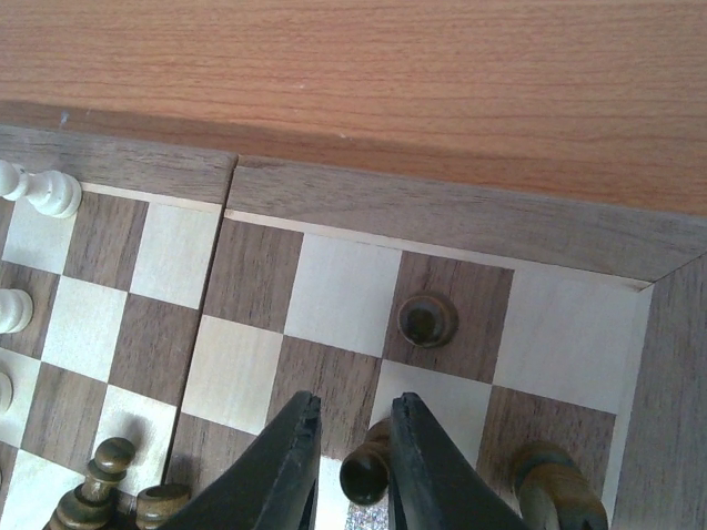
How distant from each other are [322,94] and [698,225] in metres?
0.123

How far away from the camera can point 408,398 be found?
0.283ft

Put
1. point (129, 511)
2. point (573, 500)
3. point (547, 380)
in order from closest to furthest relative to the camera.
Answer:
1. point (573, 500)
2. point (547, 380)
3. point (129, 511)

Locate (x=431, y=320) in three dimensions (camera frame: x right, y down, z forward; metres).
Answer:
(0.017, 0.012, 0.093)

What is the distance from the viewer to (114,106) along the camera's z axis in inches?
7.27

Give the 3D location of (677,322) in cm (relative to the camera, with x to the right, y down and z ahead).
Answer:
(7.9, 1.4, 10.4)

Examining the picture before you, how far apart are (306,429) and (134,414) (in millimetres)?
91

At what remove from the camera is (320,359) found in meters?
0.125

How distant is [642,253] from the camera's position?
0.352 feet

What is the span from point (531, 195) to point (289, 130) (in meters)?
0.092

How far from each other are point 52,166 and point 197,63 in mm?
68

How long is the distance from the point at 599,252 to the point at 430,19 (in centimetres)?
10.1

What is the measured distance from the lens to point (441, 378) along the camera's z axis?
0.382ft

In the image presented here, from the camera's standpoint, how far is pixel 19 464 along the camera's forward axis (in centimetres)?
14.8

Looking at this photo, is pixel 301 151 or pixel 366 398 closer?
pixel 366 398

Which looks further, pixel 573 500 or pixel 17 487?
pixel 17 487

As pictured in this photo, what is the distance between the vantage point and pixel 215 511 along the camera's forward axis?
1.98 inches

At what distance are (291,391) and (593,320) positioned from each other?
8.3 cm

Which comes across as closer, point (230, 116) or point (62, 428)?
point (62, 428)

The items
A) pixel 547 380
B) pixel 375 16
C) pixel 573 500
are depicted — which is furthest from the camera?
pixel 375 16

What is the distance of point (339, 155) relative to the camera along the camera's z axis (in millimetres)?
157

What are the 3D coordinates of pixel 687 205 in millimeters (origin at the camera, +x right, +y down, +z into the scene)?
(99, -18, 128)

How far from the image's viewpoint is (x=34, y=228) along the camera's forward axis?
156 millimetres
